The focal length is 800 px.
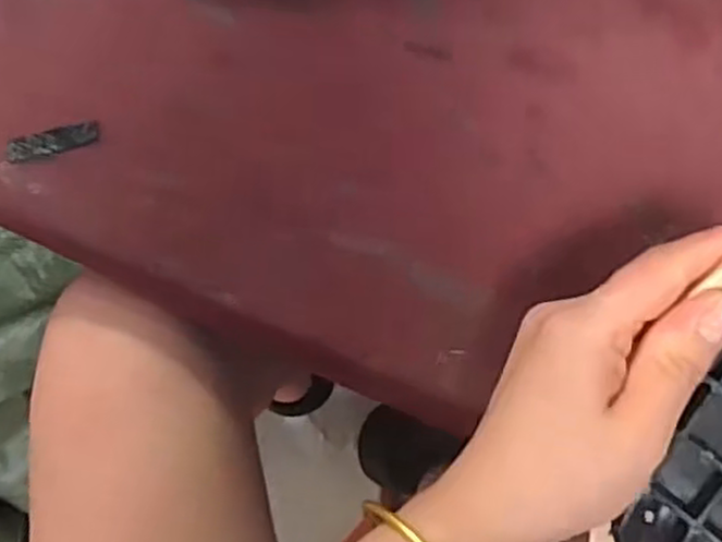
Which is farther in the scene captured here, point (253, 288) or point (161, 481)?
point (161, 481)

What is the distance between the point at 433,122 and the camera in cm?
33.8

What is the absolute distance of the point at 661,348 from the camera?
10.69 inches

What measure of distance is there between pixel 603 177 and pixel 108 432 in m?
0.251

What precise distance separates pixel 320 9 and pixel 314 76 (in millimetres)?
30

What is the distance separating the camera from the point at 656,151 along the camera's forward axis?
33.7 centimetres

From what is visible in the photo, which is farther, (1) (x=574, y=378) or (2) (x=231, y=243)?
(2) (x=231, y=243)

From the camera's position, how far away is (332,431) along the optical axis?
1.006 m

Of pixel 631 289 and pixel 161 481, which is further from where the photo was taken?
pixel 161 481

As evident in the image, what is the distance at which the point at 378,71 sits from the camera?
1.117 ft

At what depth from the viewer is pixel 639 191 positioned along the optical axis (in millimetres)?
336

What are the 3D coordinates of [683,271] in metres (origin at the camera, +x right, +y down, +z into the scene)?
(0.106, 0.000, 0.271)

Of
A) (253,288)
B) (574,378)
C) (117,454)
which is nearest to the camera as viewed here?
(574,378)

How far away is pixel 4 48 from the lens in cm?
34.3

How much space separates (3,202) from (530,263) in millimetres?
228

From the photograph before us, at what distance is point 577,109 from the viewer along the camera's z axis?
341 mm

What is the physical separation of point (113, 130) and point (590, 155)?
202 millimetres

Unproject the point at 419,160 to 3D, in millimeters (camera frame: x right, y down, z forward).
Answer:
(24, -46, 335)

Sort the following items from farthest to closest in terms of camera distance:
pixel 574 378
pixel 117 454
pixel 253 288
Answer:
pixel 117 454 > pixel 253 288 > pixel 574 378

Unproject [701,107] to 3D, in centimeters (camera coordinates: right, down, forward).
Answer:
(14.1, -6.8, 33.9)

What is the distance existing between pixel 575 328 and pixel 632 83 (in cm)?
13.0

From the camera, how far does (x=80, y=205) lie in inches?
13.28

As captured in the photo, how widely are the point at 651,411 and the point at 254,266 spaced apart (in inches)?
6.41
